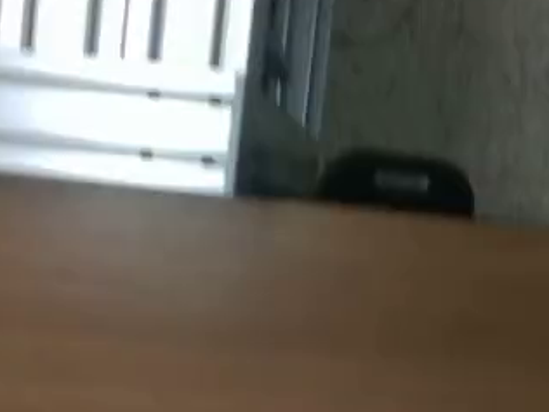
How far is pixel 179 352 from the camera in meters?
0.568

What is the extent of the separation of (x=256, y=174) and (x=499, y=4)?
77.0 centimetres

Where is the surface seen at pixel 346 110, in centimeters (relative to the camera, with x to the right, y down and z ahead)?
(8.8, -11.7, 129.9)

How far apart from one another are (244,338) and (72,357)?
3.64 inches

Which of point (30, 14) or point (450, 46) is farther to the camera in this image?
point (450, 46)

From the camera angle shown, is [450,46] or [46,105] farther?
[450,46]

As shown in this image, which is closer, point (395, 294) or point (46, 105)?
point (46, 105)

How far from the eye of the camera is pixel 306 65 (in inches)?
46.15

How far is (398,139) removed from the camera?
4.249 feet

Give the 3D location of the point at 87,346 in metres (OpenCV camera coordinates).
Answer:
(-0.100, 0.075, 0.573)

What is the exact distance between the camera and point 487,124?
1.285 m

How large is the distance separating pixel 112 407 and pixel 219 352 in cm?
6.5

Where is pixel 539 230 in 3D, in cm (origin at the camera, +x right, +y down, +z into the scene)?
(13.9, 1.3, 55.0)

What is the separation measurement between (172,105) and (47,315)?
14.6 centimetres

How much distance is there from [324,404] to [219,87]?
0.180 metres

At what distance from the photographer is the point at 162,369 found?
0.569 meters

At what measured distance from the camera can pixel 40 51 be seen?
0.521 metres

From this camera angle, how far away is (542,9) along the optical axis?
4.190 feet

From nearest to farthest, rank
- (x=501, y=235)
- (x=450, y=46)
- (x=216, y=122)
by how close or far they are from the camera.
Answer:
1. (x=216, y=122)
2. (x=501, y=235)
3. (x=450, y=46)

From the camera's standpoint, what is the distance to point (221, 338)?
1.858 feet

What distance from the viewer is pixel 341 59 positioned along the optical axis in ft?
4.261

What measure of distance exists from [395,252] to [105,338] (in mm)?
161

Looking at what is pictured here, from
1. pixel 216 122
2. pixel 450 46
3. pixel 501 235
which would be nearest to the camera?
pixel 216 122
